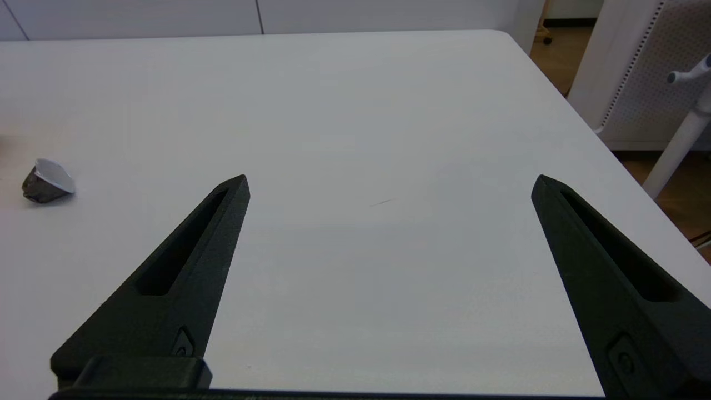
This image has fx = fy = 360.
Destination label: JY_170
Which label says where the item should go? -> JY_170
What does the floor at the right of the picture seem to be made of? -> Wood, or something that looks like it
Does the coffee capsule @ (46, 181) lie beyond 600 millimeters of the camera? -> No
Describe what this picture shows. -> Two dark gripper fingers reach over a mostly empty white table, with a small cup-shaped item lying on its side at the left.
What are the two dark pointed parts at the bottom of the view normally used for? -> Gripping and picking up objects
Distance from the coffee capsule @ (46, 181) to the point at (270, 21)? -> ~450 millimeters
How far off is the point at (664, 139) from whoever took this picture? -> 1352 millimeters.
